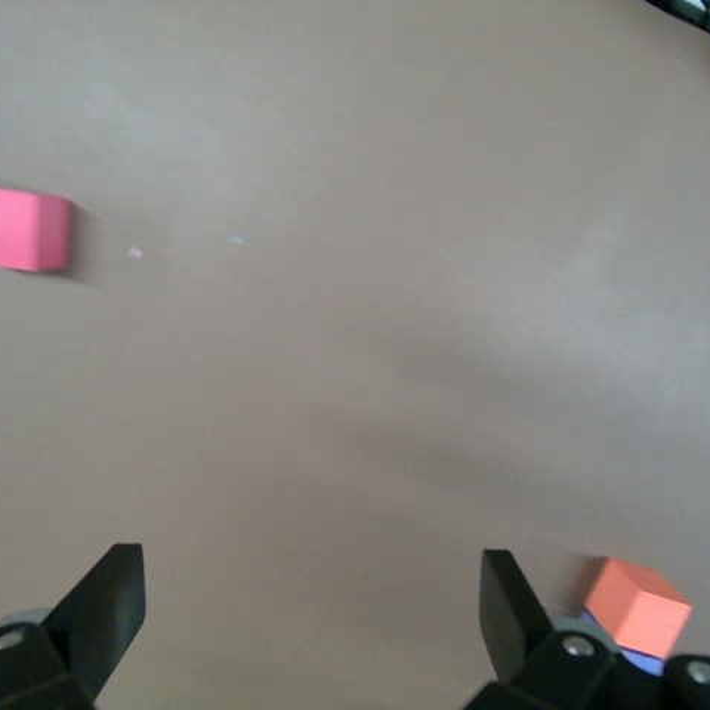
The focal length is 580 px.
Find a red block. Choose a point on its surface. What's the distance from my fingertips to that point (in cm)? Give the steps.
Where the fingertips would meet: at (313, 578), depth ~ 16.4 cm
Red block: at (11, 225), depth ~ 44.3 cm
Forward = object depth - fingertip depth = 44.3 - 16.4 = 27.9 cm
Right of the fingertips ~ -25.3 cm
Down from the fingertips ~ -16.8 cm
Total distance = sqrt(forward**2 + right**2 + down**2) = sqrt(27.9**2 + (-25.3)**2 + (-16.8)**2) = 41.2 cm
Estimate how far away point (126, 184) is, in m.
0.50
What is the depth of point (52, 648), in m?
0.10
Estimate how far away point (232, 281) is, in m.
0.52
